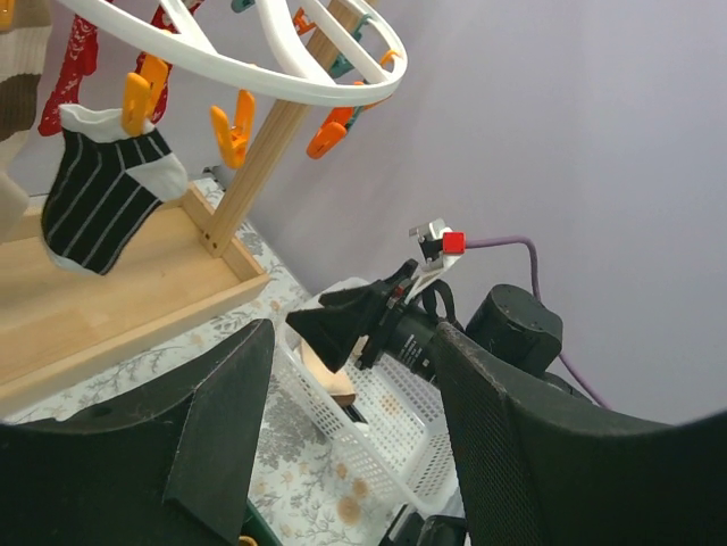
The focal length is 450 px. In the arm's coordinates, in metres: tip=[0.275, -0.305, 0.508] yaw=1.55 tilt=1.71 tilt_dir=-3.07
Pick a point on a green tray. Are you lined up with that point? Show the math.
Green tray: at (256, 528)
Where the gripper would land if lowered vertically: below the picture
Error right in the picture ≈ 0.147 m
Error up in the picture ≈ 0.088 m
Picture right, in the arm's axes = (cos(yaw), sin(yaw)) = (cos(1.55), sin(1.55)) = (0.021, 1.000)
Picture up, in the arm's axes = (-sin(yaw), cos(yaw)) = (-1.000, 0.021)
Move = error right × picture right + error up × picture up = 0.147 × (0.021, 1.000) + 0.088 × (-1.000, 0.021) = (-0.085, 0.149) m
New position = tip + move = (0.275, -0.305) + (-0.085, 0.149) = (0.190, -0.156) m
Length of the move = √((-0.085)² + 0.149²) = 0.172 m
Lined up (within 0.02 m)? 0.172 ≥ 0.02, so no
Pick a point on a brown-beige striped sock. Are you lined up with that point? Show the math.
Brown-beige striped sock: at (24, 42)
Where the gripper would land if lowered vertically: below the picture
Error right in the picture ≈ -0.231 m
Error up in the picture ≈ 0.284 m
Picture right, in the arm's axes = (cos(yaw), sin(yaw)) = (cos(1.55), sin(1.55)) = (0.021, 1.000)
Picture up, in the arm's axes = (-sin(yaw), cos(yaw)) = (-1.000, 0.021)
Move = error right × picture right + error up × picture up = -0.231 × (0.021, 1.000) + 0.284 × (-1.000, 0.021) = (-0.289, -0.225) m
New position = tip + move = (0.275, -0.305) + (-0.289, -0.225) = (-0.014, -0.530) m
Length of the move = √((-0.289)² + (-0.225)²) = 0.366 m
Lined up (within 0.02 m)? 0.366 ≥ 0.02, so no
